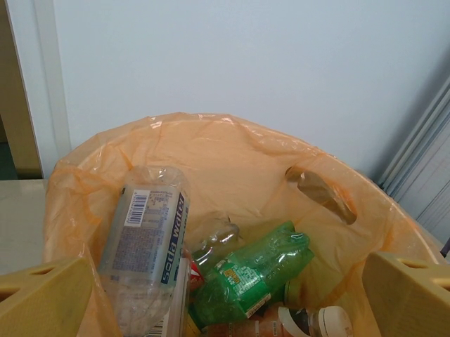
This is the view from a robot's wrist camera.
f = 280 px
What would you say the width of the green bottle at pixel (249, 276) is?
Roughly 2.3 inches.

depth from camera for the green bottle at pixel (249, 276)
Roughly 10.6 inches.

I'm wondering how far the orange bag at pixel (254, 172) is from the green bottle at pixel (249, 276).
Roughly 4.6 inches.

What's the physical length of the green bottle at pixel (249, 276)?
Roughly 5.7 inches.

